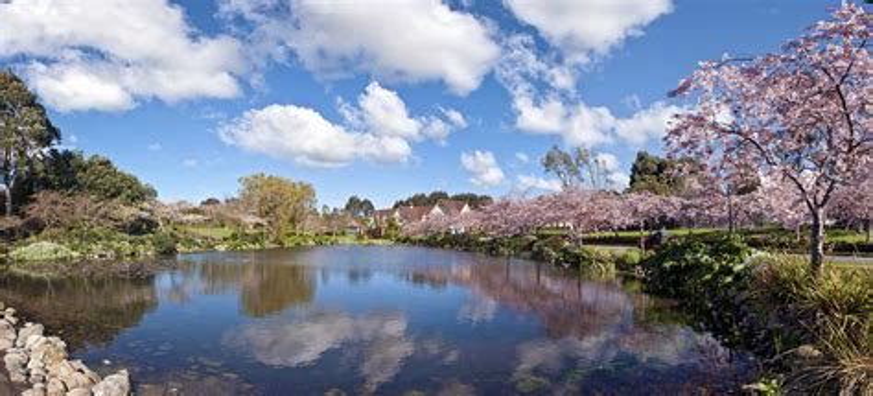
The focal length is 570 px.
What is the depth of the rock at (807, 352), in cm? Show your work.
Edge pixels: (794, 352), (819, 350)
Real span ≈ 33.1 cm
Span in the image = √((819 - 794)² + (352 - 350)²) = 25 px
Distance from the camera = focal length × real span / span in the image = 570 × 33.1 / 25 = 754.7 cm
